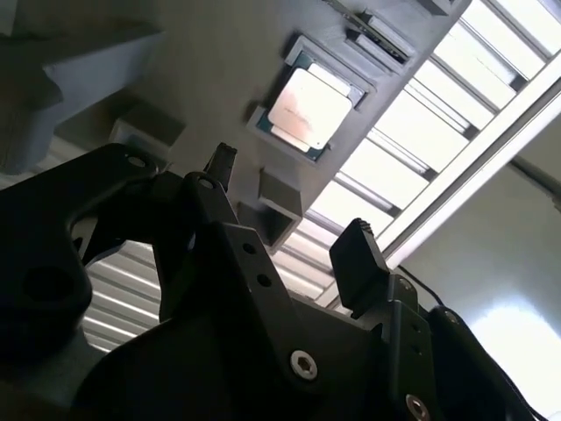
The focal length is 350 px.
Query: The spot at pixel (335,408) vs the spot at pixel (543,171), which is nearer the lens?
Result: Of the spot at pixel (335,408) and the spot at pixel (543,171), the lower depth value goes to the spot at pixel (335,408).
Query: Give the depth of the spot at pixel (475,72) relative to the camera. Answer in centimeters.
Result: The camera sees the spot at pixel (475,72) at a depth of 22.5 centimetres.
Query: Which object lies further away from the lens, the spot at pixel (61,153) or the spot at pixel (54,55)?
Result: When the spot at pixel (61,153) and the spot at pixel (54,55) are compared by camera distance, the farther is the spot at pixel (61,153).
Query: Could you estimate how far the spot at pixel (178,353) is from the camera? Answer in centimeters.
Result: Along the camera's viewing axis, the spot at pixel (178,353) is 6.4 centimetres out.
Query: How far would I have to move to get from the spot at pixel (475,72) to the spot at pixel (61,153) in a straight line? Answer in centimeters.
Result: The distance from the spot at pixel (475,72) to the spot at pixel (61,153) is 29.1 centimetres.
